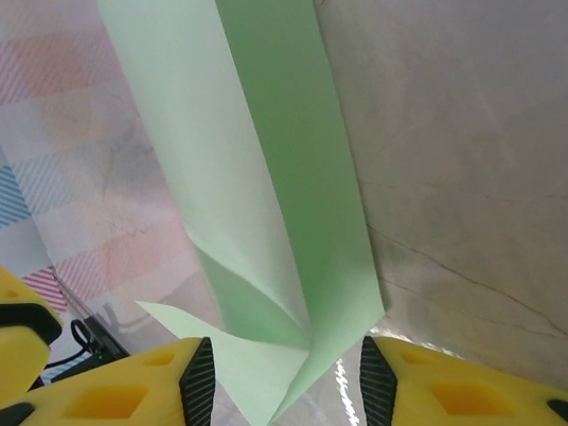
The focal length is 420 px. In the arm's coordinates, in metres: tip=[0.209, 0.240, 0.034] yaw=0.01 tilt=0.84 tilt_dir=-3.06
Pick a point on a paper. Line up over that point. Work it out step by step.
Paper: pixel (304, 263)
Going straight down, the gripper lands at: (316, 335)
Error right in the picture ≈ -0.005 m
Error up in the picture ≈ 0.018 m
Picture right, in the arm's axes = (cos(yaw), sin(yaw)) = (cos(0.01), sin(0.01)) = (1.000, 0.010)
Picture up, in the arm's axes = (-sin(yaw), cos(yaw)) = (-0.010, 1.000)
Move = error right × picture right + error up × picture up = -0.005 × (1.000, 0.010) + 0.018 × (-0.010, 1.000) = (-0.005, 0.018) m
Target = tip + move = (0.209, 0.240) + (-0.005, 0.018) = (0.204, 0.258) m
Length of the move = √((-0.005)² + 0.018²) = 0.019 m
Lined up to begin with (within 0.02 m)? 0.019 < 0.02, so yes
